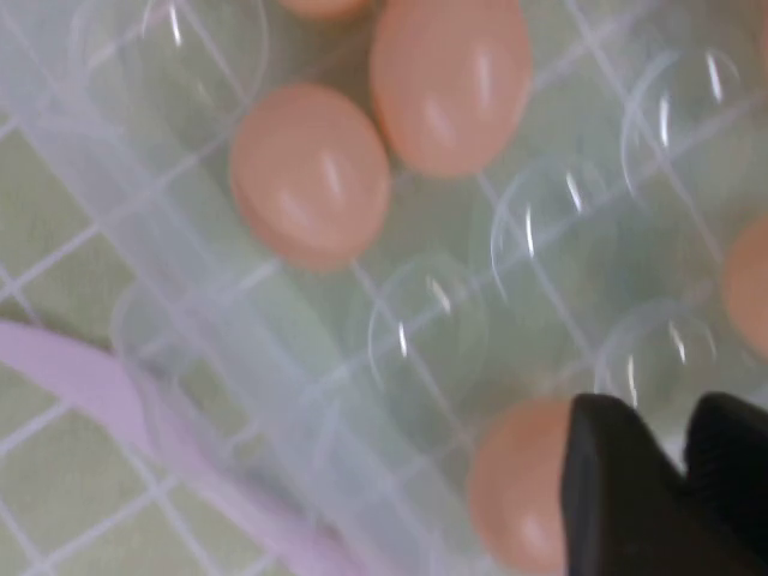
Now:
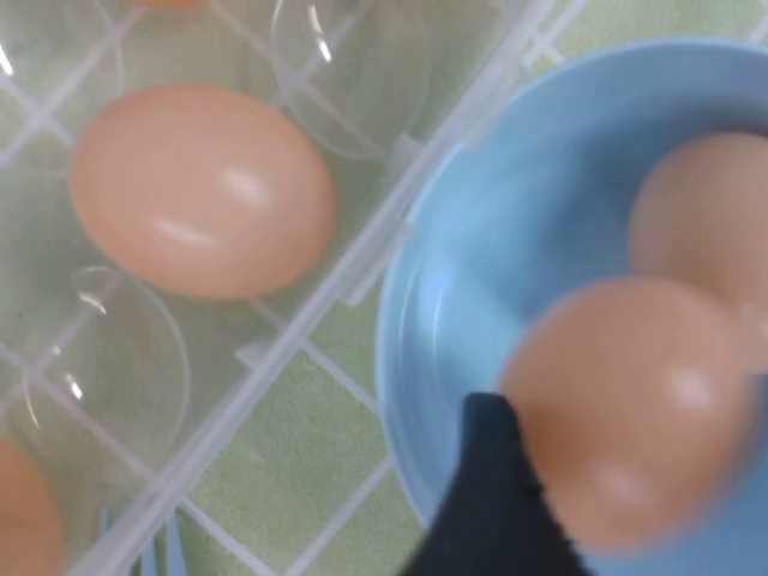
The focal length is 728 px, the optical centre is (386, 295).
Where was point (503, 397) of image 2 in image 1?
on the gripper
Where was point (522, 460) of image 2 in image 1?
on the gripper
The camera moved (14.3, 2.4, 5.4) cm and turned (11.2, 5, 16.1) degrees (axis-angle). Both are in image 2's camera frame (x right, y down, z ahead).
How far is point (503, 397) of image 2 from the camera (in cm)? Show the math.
Match in image 1: it moves with the camera, so can't triangulate
Depth ≈ 11.4 cm
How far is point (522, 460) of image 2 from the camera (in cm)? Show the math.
Match in image 1: it moves with the camera, so can't triangulate
Depth ≈ 9.2 cm
